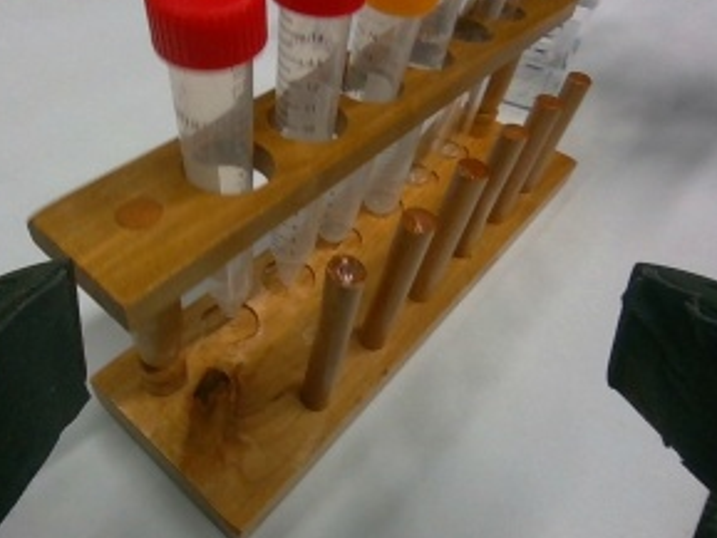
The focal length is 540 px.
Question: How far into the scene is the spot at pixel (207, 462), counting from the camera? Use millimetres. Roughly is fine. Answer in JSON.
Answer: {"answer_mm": 150}

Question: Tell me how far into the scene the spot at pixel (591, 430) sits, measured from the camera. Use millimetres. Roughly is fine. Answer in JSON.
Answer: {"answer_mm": 200}

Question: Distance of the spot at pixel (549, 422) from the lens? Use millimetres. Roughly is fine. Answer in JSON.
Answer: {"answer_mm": 199}

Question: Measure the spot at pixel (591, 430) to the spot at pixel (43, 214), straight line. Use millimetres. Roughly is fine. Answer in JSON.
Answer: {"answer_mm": 187}

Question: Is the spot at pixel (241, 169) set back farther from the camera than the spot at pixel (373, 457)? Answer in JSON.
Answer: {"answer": false}

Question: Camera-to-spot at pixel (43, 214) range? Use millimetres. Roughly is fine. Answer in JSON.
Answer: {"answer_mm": 107}

